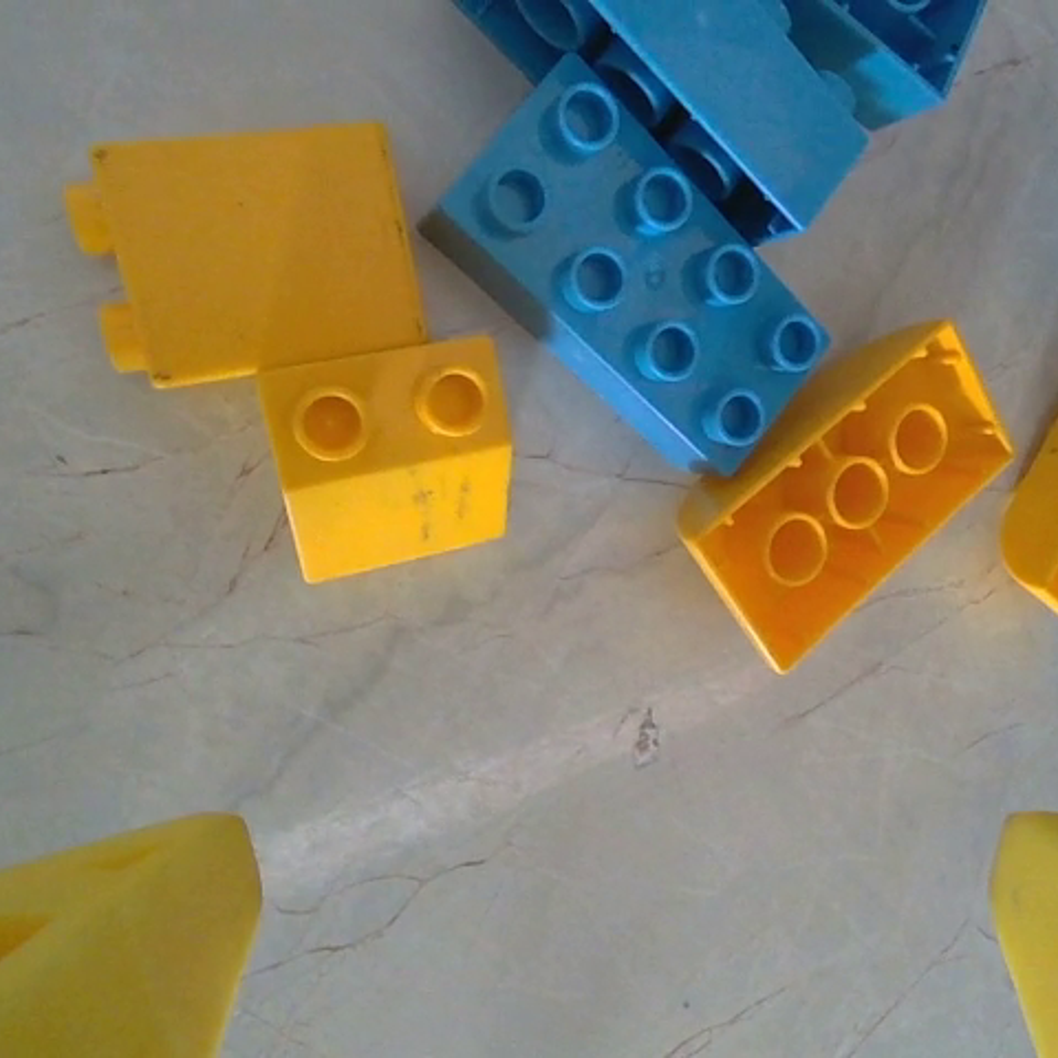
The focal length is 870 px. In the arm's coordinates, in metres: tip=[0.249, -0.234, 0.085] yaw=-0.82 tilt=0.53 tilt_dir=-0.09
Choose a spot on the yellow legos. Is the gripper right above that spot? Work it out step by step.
Yellow legos: pixel (391, 452)
Going straight down, the gripper lands at: (469, 691)
Gap right in the image ≈ -0.016 m
Gap up in the image ≈ 0.043 m
Image right, in the arm's axes = (cos(yaw), sin(yaw)) = (cos(-0.82), sin(-0.82)) = (0.682, -0.731)
Image up, in the arm's axes = (-sin(yaw), cos(yaw)) = (0.731, 0.682)
Move = gap right × image right + gap up × image up = -0.016 × (0.682, -0.731) + 0.043 × (0.731, 0.682) = (0.021, 0.041) m
Goal = tip + move = (0.249, -0.234) + (0.021, 0.041) = (0.270, -0.193) m
Distance to move = √(0.021² + 0.041²) = 0.046 m
Lined up (within 0.02 m)? 0.046 ≥ 0.02, so no
